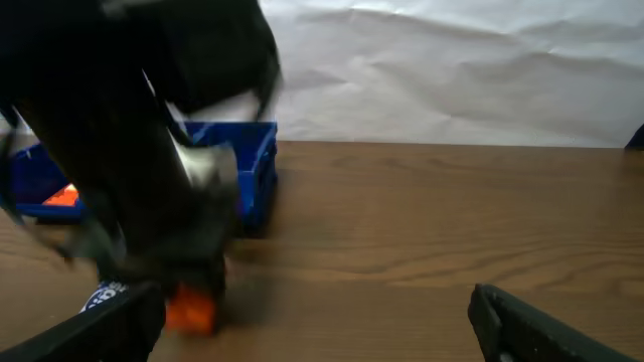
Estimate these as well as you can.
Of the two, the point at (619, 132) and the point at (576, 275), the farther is the point at (619, 132).
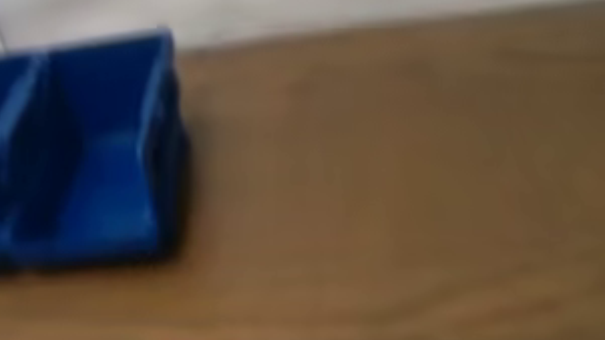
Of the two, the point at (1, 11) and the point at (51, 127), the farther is the point at (1, 11).
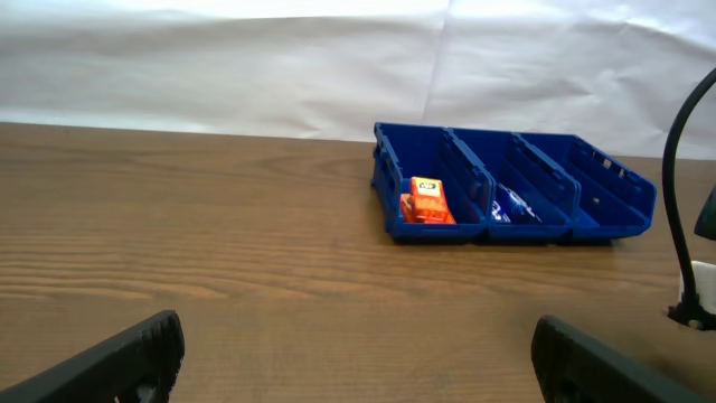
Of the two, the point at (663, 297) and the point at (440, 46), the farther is the point at (440, 46).
